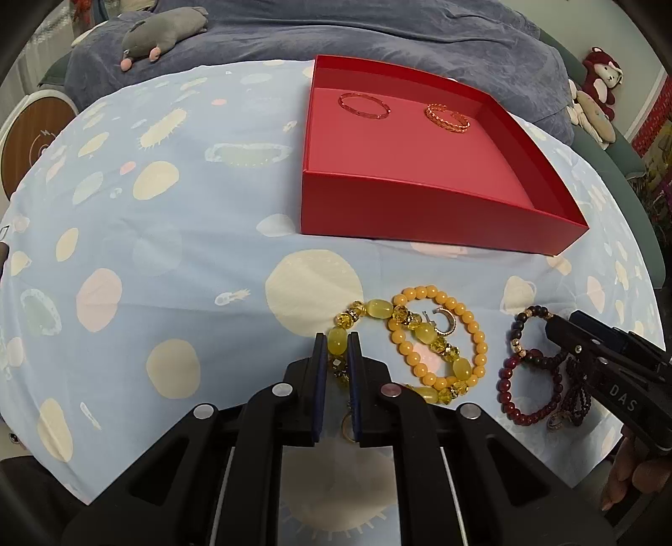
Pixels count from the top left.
Give me the range from the camera to point (482, 352).

0.133 metres

Find out if point (269, 103) is farther than 0.4 metres from the camera

no

Is it the case that point (282, 270) lies farther from the camera than point (365, 436)?

yes

What's the camera depth reading for point (417, 466)?

0.045 metres

